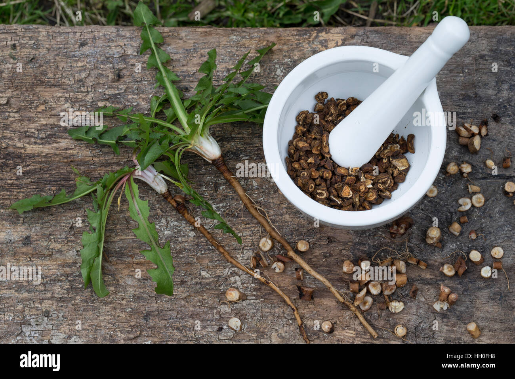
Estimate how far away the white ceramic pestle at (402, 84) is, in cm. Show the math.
Edge pixels: (468, 27), (334, 162)
Physical size ~ 12.8 cm
Size in the image = sqrt((468 - 334)**2 + (162 - 27)**2) = 190 px
Focal length ~ 850 px
Depth = focal length * physical size / size in the image = 850 * 12.8 / 190 = 57.3 cm
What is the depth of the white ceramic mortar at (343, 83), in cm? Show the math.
Edge pixels: (262, 137), (446, 137)
Physical size ~ 12.8 cm
Size in the image = 446 - 262 = 184 px
Depth = focal length * physical size / size in the image = 850 * 12.8 / 184 = 59.1 cm
